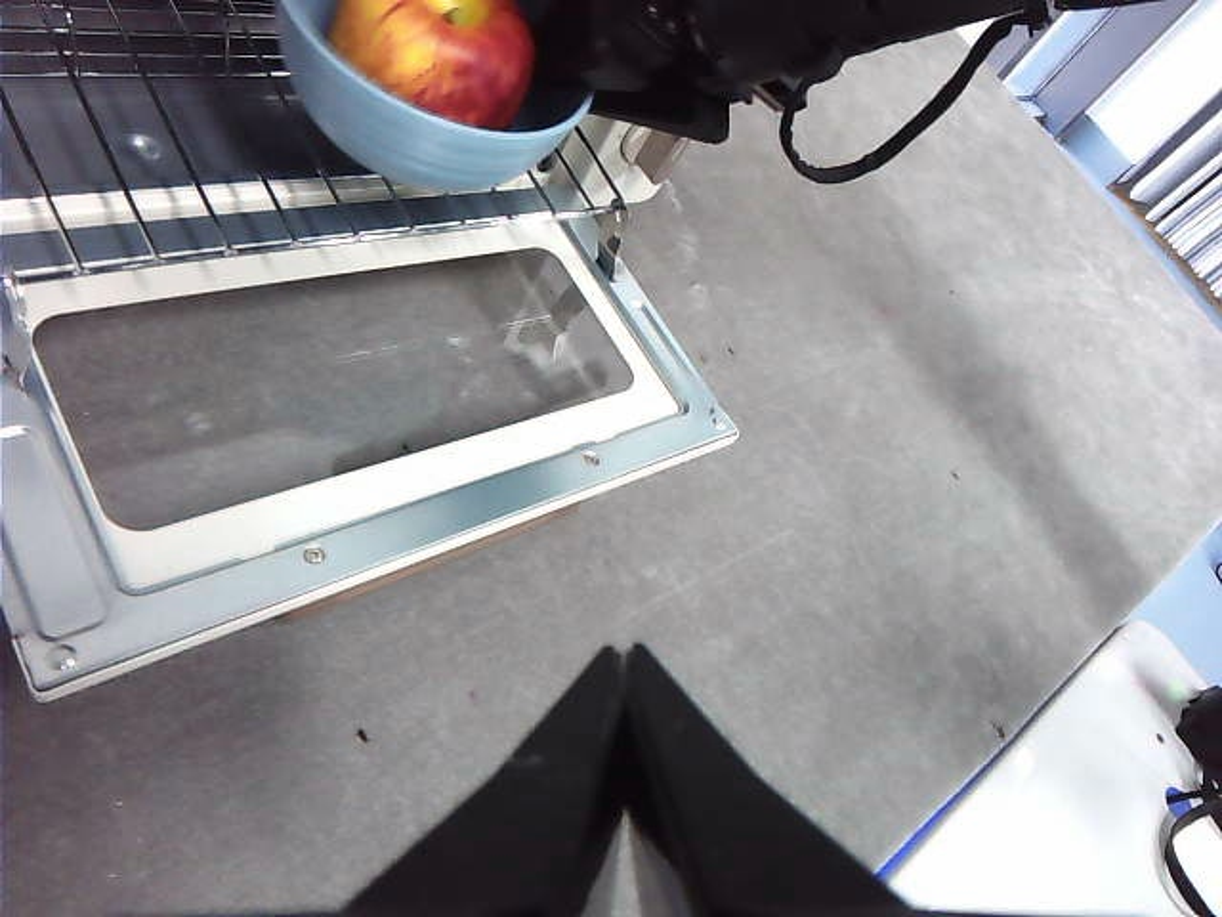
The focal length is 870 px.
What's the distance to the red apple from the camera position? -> 314 millimetres
